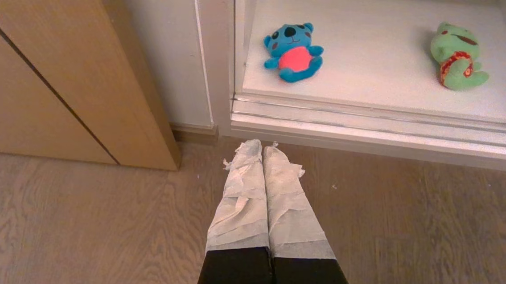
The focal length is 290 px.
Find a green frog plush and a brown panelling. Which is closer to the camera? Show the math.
Green frog plush: at (454, 41), depth ~ 74.5 cm
Brown panelling: at (73, 36), depth ~ 36.6 cm
Comparison: 36.6 < 74.5
Closer: brown panelling
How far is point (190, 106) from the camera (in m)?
0.686
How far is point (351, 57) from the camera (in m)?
0.828
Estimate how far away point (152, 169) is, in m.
0.779
